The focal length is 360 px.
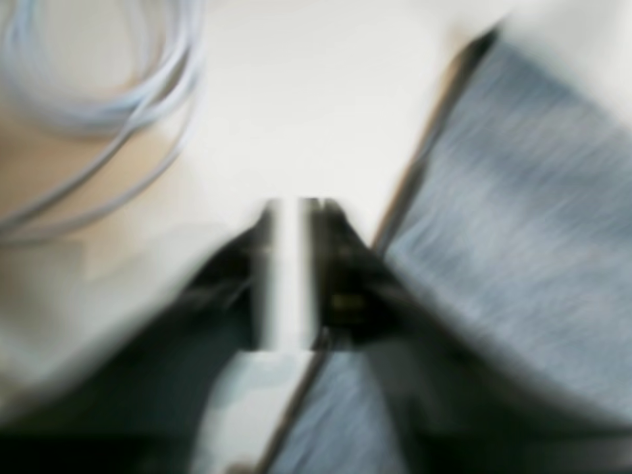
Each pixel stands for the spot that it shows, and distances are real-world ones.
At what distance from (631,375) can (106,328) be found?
0.30 m

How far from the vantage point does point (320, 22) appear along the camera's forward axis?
0.18 meters

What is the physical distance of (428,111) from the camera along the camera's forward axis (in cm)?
19.5

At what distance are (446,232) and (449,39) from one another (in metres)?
0.10

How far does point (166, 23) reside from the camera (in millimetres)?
173

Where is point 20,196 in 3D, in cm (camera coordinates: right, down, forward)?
(-14.2, -1.9, 16.4)

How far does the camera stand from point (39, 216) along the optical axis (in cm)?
16.6

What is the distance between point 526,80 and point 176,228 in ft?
0.67

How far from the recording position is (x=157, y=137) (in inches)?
6.87

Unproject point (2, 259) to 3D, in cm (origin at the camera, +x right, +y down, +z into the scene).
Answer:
(-15.2, 1.1, 16.5)

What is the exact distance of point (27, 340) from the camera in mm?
167

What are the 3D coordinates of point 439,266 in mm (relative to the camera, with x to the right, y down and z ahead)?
(68, 17, 202)

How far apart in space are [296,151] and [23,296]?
15.3 cm

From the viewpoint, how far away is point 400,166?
195 mm

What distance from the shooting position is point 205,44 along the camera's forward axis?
0.583 ft

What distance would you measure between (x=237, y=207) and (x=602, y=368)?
230mm

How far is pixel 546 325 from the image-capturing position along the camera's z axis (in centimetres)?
21.1

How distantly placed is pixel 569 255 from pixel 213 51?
22.4cm
